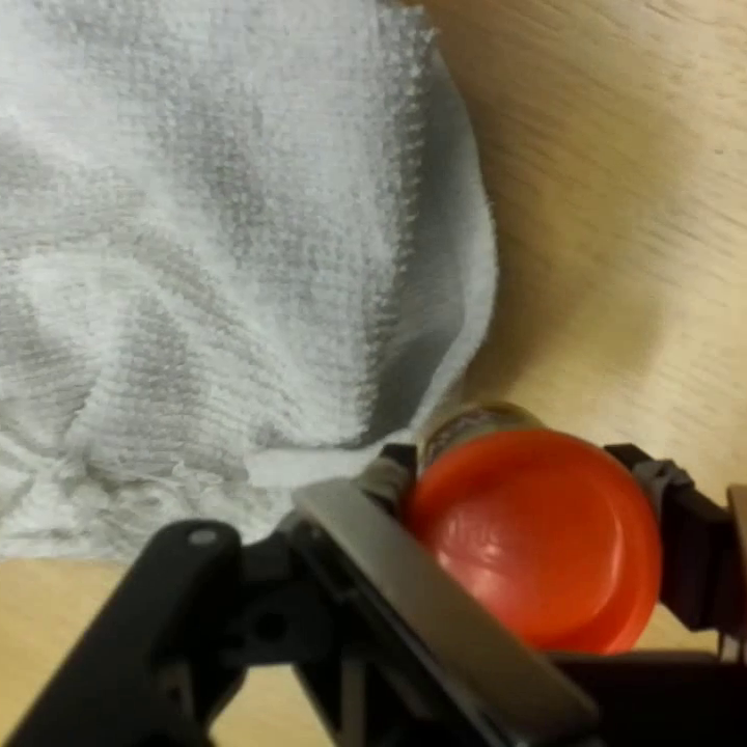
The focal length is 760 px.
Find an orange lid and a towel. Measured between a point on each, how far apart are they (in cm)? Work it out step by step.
Orange lid: pixel (529, 515), depth ≈ 13.3 cm
Towel: pixel (110, 214), depth ≈ 24.1 cm
Difference in the image plane ≈ 13.4 cm
Depth difference = 24.1 - 13.3 = 10.8 cm
Total distance = √(difference in the image plane² + depth difference²) = √(13.4² + 10.8²) = 17.2 cm
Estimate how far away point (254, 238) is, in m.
0.211
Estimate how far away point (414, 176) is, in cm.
19.9
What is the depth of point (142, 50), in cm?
20.4
